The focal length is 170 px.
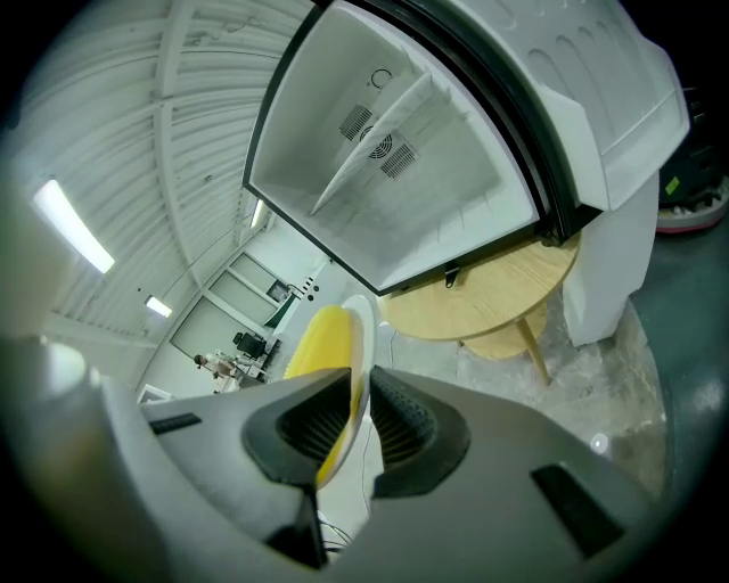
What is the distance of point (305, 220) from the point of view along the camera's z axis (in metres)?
0.379

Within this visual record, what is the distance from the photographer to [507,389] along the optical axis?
58.8 cm

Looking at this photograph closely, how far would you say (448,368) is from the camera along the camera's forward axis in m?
0.897

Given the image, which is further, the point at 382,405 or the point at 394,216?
the point at 394,216

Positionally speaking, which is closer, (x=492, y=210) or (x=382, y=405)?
(x=382, y=405)

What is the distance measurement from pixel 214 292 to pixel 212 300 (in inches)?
9.65

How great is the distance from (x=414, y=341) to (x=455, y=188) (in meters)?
1.082

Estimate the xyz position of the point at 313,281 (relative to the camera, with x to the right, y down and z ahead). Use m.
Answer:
(-0.820, -0.107, 2.769)

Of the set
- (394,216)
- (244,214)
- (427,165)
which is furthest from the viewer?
(244,214)

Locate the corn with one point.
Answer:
(320, 343)

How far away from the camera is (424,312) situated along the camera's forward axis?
1.160 ft

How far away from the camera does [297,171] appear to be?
15.17 inches

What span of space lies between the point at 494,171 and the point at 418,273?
30.1 cm

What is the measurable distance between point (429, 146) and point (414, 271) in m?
0.305

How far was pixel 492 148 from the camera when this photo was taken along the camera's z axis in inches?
9.80

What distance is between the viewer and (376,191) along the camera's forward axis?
0.462 meters

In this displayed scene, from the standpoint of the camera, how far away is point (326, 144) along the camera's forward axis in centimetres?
38.0

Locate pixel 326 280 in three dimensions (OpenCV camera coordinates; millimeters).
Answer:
(-634, -130, 2886)
